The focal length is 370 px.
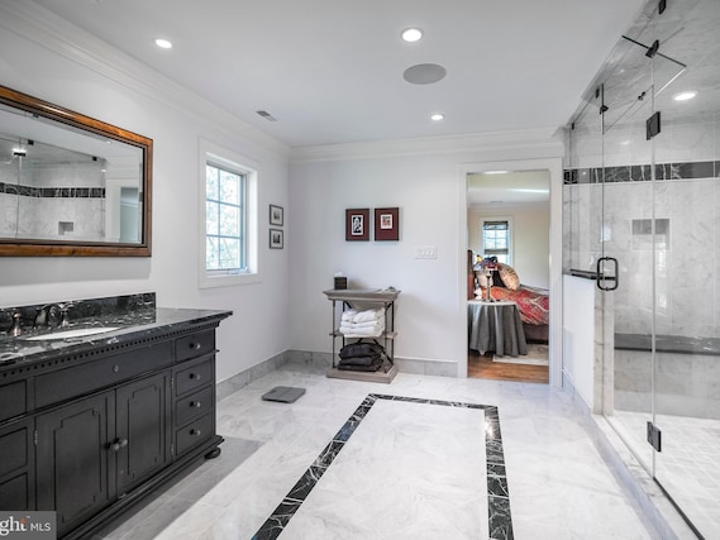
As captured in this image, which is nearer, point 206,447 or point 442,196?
point 206,447

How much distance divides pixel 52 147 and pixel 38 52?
0.46 metres

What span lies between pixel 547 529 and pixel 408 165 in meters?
3.26

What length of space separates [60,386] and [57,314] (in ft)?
2.27

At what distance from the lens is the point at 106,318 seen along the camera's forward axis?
7.08 ft

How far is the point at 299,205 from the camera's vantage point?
4342 millimetres

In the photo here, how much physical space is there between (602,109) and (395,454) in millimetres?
2881

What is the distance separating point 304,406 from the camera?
10.0ft

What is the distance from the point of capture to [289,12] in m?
1.89

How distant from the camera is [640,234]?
2.32m

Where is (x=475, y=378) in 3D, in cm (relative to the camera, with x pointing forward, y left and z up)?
(378, -119, -112)

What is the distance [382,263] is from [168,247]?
6.91 feet

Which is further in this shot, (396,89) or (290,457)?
(396,89)

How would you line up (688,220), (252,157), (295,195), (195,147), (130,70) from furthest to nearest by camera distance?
(295,195)
(252,157)
(195,147)
(130,70)
(688,220)

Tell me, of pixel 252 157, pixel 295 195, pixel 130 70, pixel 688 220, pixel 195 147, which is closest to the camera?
pixel 688 220

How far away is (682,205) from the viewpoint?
2.04m

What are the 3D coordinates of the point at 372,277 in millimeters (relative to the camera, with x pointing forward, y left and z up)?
(4091, -147, -85)

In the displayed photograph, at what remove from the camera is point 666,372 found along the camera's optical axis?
84.8 inches

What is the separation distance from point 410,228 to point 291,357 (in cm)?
202

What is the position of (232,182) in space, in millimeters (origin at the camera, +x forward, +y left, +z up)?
(3633, 1221, 839)

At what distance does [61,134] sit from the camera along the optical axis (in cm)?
204

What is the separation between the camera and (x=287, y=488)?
1964 millimetres

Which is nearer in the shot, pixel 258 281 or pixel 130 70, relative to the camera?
pixel 130 70
